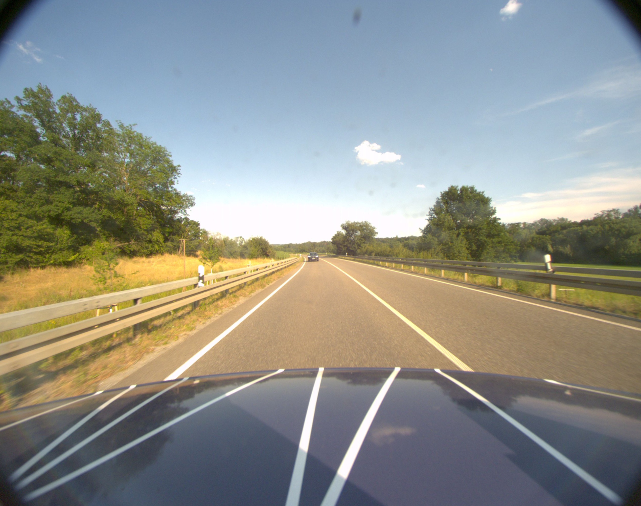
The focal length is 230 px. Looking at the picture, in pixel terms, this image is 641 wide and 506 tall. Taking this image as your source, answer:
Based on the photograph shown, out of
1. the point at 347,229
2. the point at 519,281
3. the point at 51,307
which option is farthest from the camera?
the point at 347,229

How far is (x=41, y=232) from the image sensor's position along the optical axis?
2375cm

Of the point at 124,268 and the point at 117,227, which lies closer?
the point at 124,268

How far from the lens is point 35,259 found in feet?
76.2

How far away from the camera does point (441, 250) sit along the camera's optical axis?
3727 cm

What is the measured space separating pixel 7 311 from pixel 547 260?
27.3 m

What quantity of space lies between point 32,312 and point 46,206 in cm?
1670

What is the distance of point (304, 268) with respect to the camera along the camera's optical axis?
75.5 ft

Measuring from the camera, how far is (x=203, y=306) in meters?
6.96

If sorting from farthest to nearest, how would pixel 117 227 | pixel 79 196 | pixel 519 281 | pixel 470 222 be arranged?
1. pixel 470 222
2. pixel 117 227
3. pixel 79 196
4. pixel 519 281

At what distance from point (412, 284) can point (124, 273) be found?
104 ft

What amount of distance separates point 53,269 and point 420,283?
35.9 m

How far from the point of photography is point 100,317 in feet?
11.3

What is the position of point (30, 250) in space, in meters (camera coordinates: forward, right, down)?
(21.97, -28.41, -0.53)

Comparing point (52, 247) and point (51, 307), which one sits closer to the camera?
point (51, 307)

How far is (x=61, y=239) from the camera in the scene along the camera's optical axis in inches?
975

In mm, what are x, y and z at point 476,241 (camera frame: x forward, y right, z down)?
(46631, 32132, -3025)

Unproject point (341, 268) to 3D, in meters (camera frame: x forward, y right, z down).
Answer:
(21.90, 1.91, 1.29)

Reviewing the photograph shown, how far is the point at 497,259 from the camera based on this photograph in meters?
49.5

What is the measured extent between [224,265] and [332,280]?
110 ft

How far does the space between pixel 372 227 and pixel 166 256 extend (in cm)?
4467

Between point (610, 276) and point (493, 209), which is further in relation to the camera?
point (493, 209)

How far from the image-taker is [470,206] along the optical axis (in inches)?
1819
